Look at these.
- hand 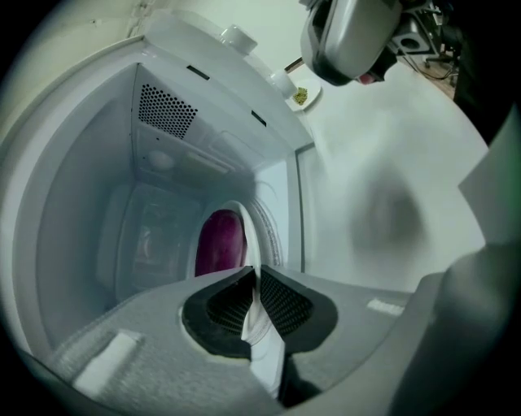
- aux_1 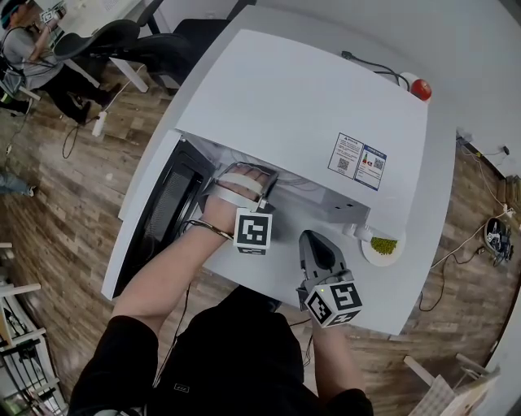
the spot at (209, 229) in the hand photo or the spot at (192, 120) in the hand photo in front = the spot at (192, 120) in the hand photo
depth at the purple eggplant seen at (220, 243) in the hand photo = 0.14 meters
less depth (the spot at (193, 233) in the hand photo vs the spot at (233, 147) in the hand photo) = the spot at (233, 147) in the hand photo
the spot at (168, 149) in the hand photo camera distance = 0.13 meters
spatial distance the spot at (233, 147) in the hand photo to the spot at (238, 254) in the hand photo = 0.13 meters
